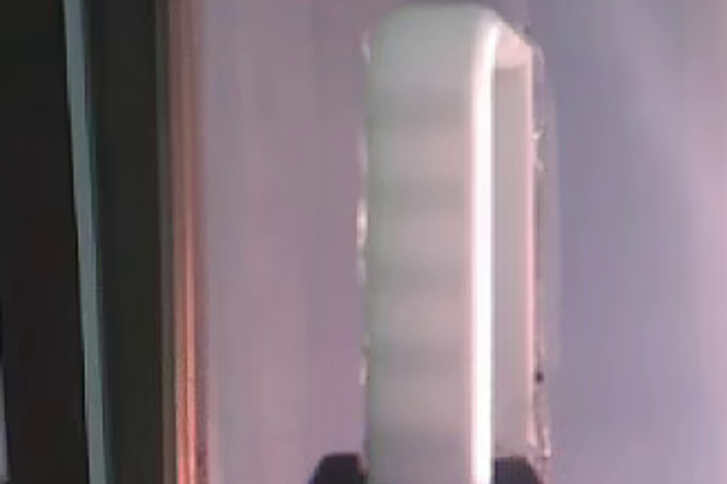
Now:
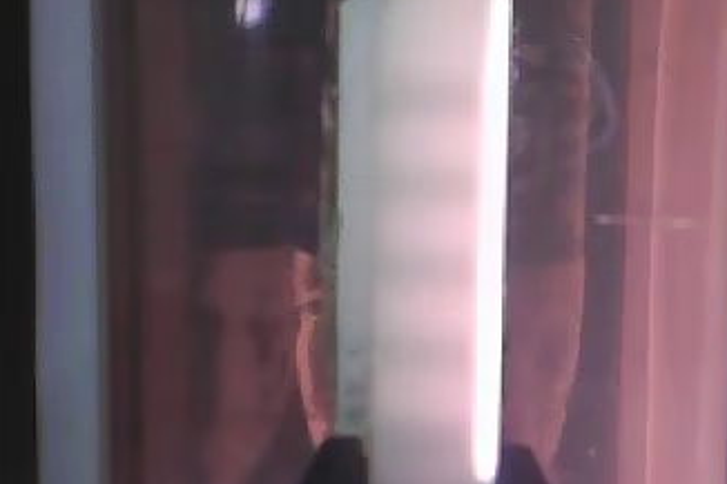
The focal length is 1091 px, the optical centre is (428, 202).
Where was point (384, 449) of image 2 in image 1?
moved
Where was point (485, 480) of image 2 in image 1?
moved
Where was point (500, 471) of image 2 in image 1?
on the gripper
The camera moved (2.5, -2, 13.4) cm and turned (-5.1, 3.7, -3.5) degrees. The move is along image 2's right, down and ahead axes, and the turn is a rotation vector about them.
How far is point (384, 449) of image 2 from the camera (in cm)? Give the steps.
Same point in image 1: it moved, so can't triangulate
Estimated depth ~ 9.9 cm
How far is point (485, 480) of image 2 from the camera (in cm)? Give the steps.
Same point in image 1: it moved, so can't triangulate
Estimated depth ~ 9.9 cm
